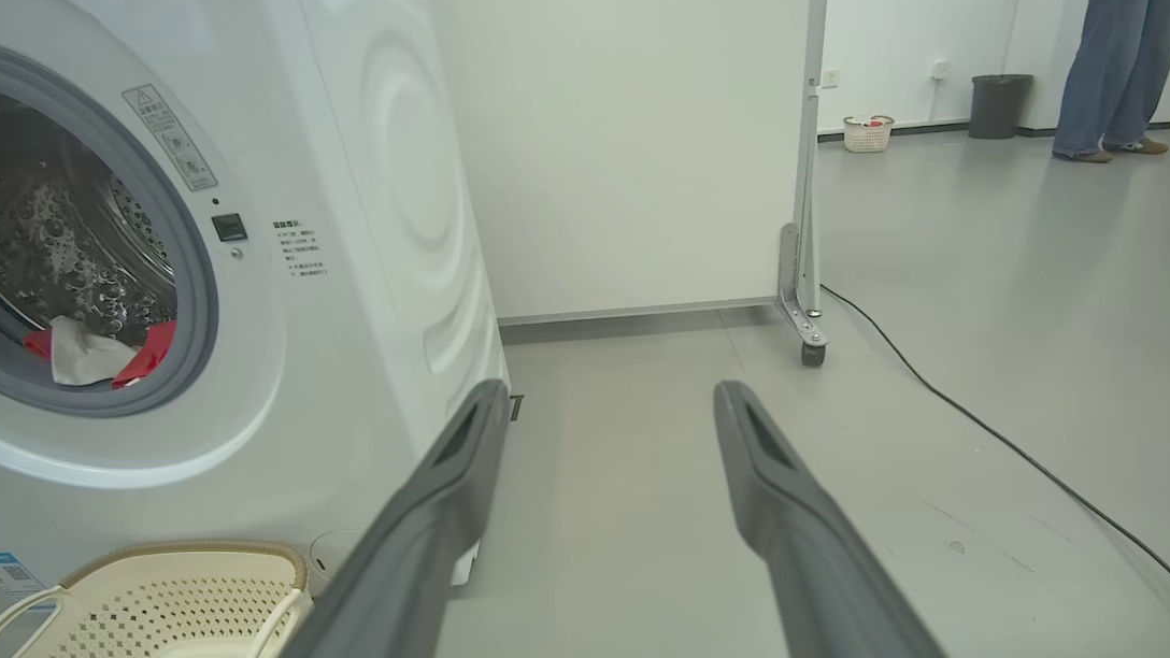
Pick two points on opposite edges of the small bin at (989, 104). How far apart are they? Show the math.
Actual span ≈ 27.0 cm
Edge pixels: (971, 103), (1022, 108)
Span in the image = √((1022 − 971)² + (108 − 103)²) = 51 px
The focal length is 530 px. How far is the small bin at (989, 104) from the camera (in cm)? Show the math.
Depth = focal length × actual span / span in the image = 530 × 27.0 / 51 = 280.6 cm
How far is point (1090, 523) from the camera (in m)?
0.670
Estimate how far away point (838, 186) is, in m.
2.310
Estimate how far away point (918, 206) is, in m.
1.936
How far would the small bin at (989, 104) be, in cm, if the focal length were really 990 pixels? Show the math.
Depth = focal length × actual span / span in the image = 990 × 27.0 / 51 = 524.1 cm
